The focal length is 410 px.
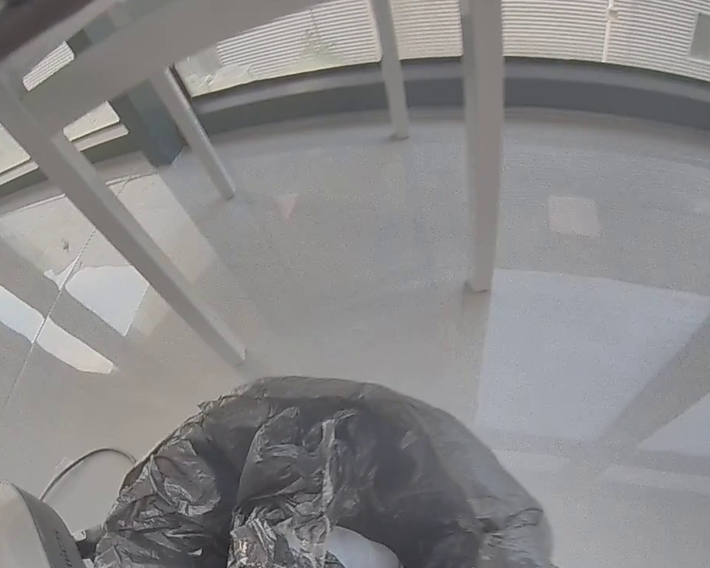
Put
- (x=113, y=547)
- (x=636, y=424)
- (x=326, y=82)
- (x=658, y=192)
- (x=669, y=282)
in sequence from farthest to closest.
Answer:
(x=326, y=82) > (x=658, y=192) > (x=669, y=282) > (x=636, y=424) > (x=113, y=547)

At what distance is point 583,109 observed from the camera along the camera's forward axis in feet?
2.298

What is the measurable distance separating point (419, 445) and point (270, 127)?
840mm

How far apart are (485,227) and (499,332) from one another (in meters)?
0.127

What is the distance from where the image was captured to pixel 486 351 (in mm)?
463

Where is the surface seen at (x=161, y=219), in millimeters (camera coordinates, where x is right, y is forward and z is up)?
(-381, 783, 143)

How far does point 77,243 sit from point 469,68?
0.871 meters

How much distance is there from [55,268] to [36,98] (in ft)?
2.401

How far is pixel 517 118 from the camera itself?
0.725 meters

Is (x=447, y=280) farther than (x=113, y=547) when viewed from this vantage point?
Yes

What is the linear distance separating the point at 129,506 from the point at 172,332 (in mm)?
436

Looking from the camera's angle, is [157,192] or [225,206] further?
[157,192]

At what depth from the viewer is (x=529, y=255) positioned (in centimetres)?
53.6

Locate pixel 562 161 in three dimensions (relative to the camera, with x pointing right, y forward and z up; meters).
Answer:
(0.330, 0.638, 0.210)

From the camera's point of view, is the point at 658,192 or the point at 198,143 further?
the point at 198,143

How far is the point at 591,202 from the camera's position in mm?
573

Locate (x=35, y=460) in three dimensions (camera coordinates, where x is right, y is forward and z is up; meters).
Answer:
(-0.523, 0.503, -0.255)

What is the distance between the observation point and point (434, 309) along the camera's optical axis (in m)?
0.514

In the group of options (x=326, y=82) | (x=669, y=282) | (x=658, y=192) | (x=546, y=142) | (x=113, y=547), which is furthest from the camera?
(x=326, y=82)

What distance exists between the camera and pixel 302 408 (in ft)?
0.654

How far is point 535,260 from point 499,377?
17.9cm

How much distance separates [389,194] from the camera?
66.4cm

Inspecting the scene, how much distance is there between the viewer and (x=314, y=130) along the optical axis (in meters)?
0.830
